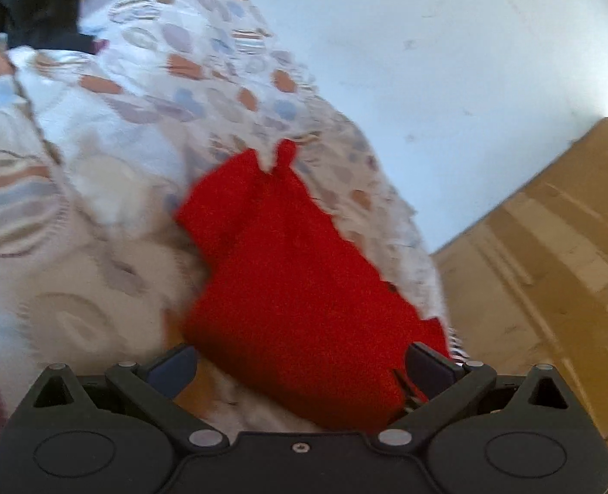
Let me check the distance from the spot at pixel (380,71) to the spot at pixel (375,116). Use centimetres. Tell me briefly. I'd say 23.1 centimeters.
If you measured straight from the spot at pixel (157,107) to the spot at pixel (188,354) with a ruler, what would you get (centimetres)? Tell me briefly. About 24.3 centimeters apart.
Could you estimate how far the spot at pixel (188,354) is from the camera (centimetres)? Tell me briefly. Roughly 12.2 centimeters from the viewpoint.
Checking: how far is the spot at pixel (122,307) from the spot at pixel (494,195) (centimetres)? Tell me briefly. They're about 186.7 centimeters apart.
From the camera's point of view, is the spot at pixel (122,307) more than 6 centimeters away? yes
